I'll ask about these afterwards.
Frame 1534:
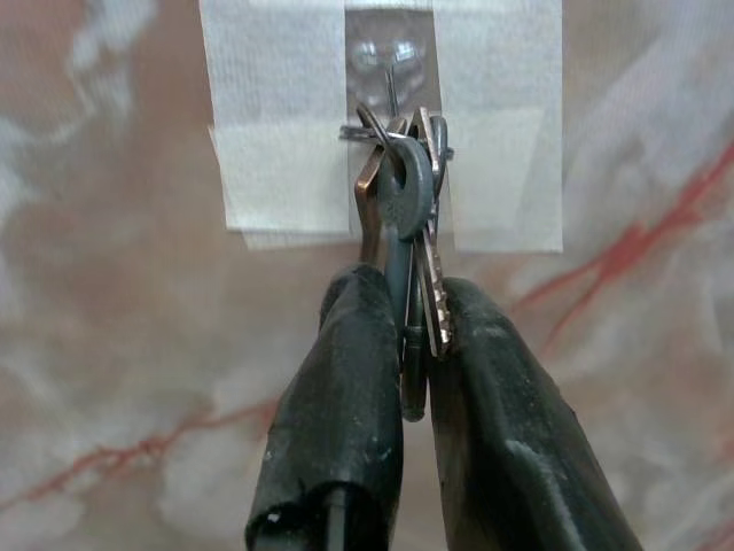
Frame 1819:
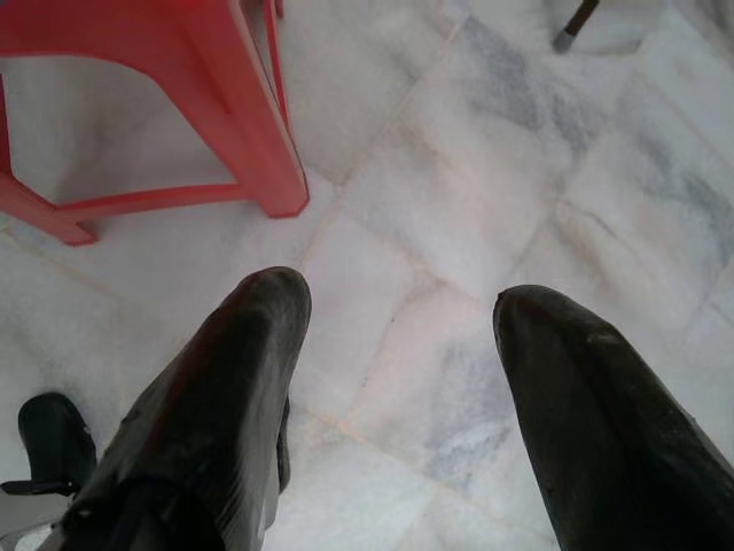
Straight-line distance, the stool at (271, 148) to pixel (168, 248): 276 mm.
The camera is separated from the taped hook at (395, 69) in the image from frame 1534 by 108 mm.
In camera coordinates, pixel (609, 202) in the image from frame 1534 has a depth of 131 mm.
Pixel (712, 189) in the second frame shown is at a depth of 728 mm.
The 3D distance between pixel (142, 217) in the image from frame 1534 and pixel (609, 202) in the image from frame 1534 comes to 128 mm.
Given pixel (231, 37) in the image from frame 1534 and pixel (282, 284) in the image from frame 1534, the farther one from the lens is pixel (282, 284) in the image from frame 1534.
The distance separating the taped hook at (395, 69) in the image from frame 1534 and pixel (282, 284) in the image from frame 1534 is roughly 63 mm.
